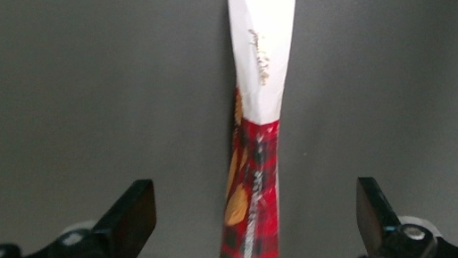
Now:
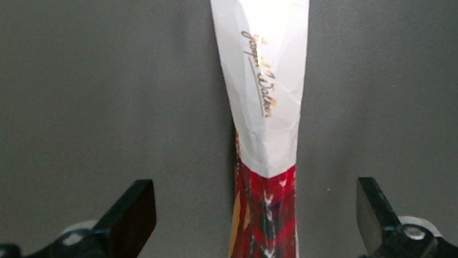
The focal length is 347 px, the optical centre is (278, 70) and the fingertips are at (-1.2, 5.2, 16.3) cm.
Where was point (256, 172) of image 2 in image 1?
[252, 122]
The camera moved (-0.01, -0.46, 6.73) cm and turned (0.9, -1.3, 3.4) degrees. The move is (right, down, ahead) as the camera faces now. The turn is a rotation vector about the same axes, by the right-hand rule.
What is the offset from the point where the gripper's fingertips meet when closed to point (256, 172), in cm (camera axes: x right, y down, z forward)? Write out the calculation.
Match in image 1: (252, 122)
Lens distortion: small
Without the rotation = (252, 122) rotated by (-0.9, 1.3, -3.4) degrees = (263, 129)
Disparity in y = 129 − 172 = -43 px
Pixels from centre = 129 − 70 = 59 px
Depth = (focal length × move down − pixels from centre × move ahead) ÷ disparity = (347 × (-0.46) − 59 × 6.73) ÷ (-43) = (-159.62 − 397.07) ÷ (-43) = -556.69 ÷ (-43) = 12.9 cm
Right of the camera = (x − centre x) × depth ÷ focal length = (256 − 278) × 12.9 ÷ 347 = -0.8 cm
Down from the camera = (y − centre y) × depth ÷ focal length = (172 − 70) × 12.9 ÷ 347 = 3.8 cm
Offset = (right, down, depth) − fingertips = (-0.8, 3.8, 12.9) − (-1.2, 5.2, 16.3) = (0.4, -1.4, -3.4) cm
If I closed now, would that point be between the fingertips? no
